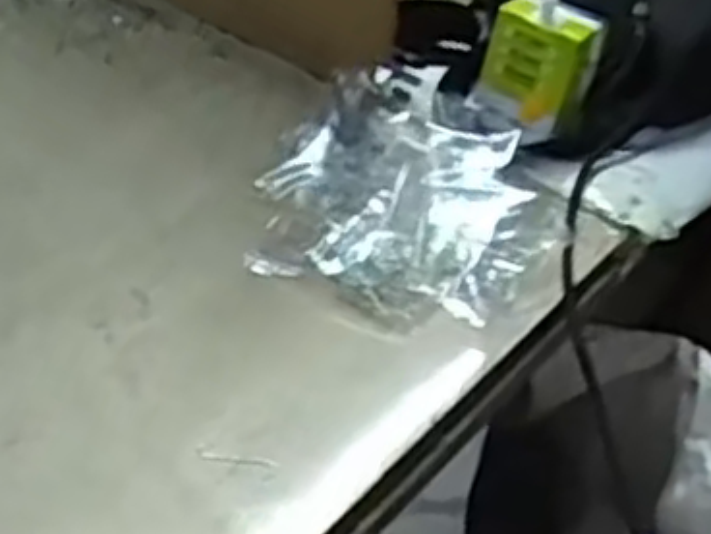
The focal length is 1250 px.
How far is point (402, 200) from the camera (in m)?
0.641
